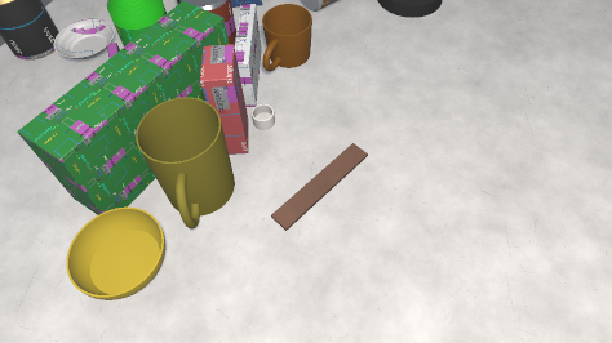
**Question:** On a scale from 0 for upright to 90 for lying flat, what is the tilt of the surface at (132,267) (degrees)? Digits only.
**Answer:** 90

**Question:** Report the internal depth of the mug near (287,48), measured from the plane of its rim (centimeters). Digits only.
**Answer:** 6.3

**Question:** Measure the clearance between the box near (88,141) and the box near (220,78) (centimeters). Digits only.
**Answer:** 1.6

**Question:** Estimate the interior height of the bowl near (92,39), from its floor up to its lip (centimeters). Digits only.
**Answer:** 2.0

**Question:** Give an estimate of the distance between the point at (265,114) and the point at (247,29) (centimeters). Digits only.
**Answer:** 11.8

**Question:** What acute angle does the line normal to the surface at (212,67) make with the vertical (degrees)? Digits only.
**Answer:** 0

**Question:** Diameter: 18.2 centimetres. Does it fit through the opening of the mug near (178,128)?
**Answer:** no

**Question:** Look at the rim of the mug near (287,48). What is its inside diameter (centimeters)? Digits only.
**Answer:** 6.8

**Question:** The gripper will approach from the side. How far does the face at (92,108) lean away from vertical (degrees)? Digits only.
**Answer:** 90

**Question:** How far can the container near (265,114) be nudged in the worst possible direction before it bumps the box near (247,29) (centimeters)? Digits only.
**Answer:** 1.4

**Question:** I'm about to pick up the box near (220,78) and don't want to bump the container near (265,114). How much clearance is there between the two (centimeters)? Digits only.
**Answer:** 0.6

